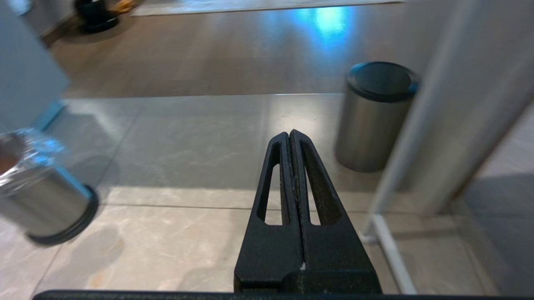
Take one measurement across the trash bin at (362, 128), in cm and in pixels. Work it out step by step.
Actual size: about 35.6 cm
Edge pixels: (347, 167), (390, 63)
Apparent size = sqrt((390 - 347)^2 + (167 - 63)^2) = 113 px
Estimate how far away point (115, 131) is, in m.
1.147
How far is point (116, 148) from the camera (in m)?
1.078
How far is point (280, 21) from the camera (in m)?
1.730
